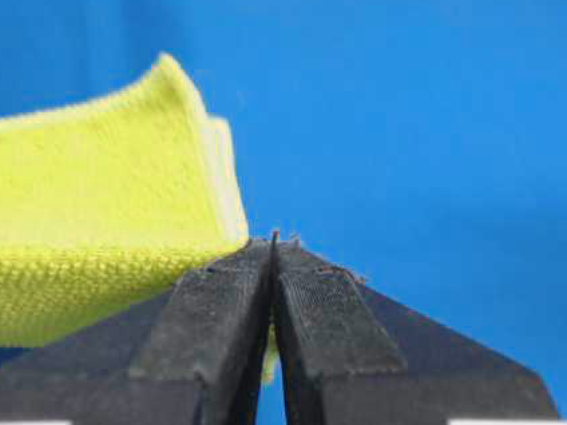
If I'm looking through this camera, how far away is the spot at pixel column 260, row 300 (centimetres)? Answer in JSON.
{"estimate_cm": 13.6}

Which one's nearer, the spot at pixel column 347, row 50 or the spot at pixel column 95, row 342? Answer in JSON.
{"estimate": "spot at pixel column 95, row 342"}

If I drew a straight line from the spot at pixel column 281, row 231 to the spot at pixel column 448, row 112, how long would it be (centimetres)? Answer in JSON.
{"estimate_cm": 6.0}

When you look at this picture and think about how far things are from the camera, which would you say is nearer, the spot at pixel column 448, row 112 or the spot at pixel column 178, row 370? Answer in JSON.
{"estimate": "spot at pixel column 178, row 370"}

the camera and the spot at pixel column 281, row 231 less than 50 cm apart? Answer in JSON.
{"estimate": true}

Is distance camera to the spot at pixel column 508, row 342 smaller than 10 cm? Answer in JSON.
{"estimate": false}

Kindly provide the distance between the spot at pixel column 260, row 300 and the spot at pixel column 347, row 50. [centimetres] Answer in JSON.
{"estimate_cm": 12.8}

